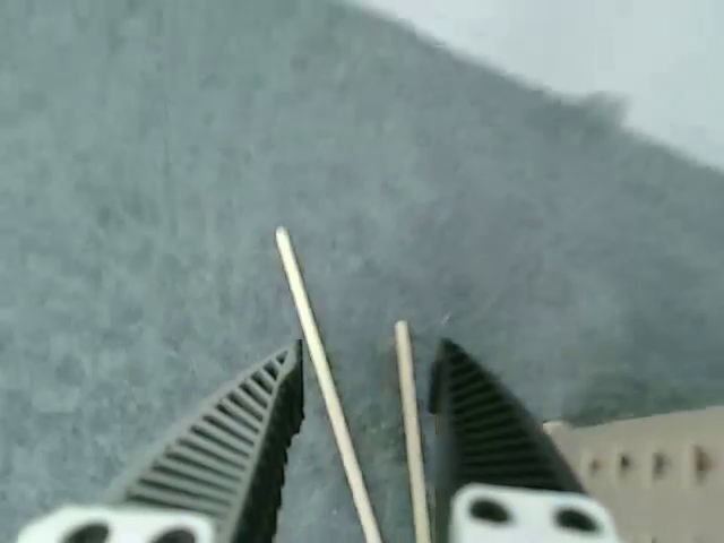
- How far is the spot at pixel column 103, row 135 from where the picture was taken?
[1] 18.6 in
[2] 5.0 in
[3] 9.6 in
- [3] 9.6 in
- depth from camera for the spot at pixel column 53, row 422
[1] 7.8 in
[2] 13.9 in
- [1] 7.8 in
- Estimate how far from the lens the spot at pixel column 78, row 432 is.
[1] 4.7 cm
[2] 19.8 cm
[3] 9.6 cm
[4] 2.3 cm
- [2] 19.8 cm
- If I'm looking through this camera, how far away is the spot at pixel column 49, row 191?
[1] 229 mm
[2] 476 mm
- [1] 229 mm
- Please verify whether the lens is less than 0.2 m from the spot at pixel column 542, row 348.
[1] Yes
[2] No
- [2] No
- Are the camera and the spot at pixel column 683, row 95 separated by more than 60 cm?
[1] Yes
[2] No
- [2] No
